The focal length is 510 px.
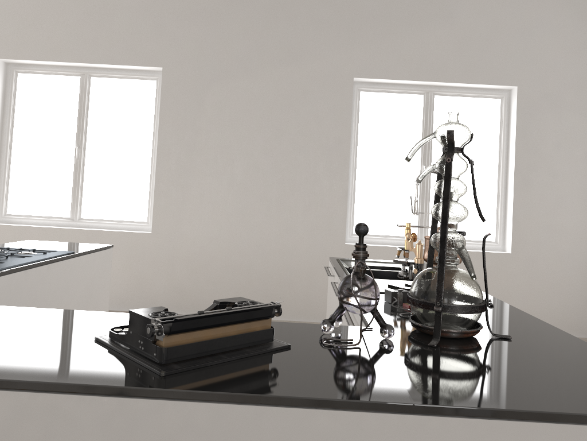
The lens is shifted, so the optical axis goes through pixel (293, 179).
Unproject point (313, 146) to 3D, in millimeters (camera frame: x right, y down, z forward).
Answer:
(210, -352, 5382)

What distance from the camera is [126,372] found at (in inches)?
40.0

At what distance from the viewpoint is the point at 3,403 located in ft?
3.10

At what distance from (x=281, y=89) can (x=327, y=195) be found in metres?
1.23

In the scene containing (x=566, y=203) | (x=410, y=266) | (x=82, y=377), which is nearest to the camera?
(x=82, y=377)

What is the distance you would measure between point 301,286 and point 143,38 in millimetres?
3143

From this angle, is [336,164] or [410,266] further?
[336,164]

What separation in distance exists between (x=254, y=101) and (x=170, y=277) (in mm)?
2050

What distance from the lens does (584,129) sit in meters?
5.37

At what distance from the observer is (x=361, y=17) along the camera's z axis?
17.8ft

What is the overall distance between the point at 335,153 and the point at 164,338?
14.5 ft

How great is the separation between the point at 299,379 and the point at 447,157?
77 centimetres

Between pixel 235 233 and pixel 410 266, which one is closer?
pixel 410 266

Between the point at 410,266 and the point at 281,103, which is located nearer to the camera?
the point at 410,266

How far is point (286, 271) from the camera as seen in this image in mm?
5331

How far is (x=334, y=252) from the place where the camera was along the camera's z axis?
5.34m

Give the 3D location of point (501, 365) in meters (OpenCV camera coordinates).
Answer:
(0.49, 0.44, 1.20)

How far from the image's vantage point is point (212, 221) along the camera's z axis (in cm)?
536

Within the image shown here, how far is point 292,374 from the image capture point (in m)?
1.06

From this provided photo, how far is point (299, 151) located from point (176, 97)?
1441mm

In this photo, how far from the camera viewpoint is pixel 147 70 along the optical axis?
559cm

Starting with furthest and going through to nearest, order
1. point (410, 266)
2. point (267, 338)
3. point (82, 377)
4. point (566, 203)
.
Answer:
point (566, 203), point (410, 266), point (267, 338), point (82, 377)

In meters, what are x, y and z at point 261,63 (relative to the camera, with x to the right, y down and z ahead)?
(-0.35, -1.24, 5.43)
